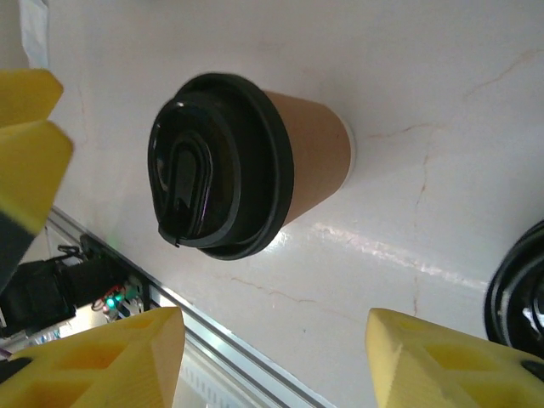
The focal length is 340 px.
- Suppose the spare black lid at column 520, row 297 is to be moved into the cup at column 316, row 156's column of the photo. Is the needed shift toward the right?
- no
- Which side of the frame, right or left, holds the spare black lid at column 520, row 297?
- right
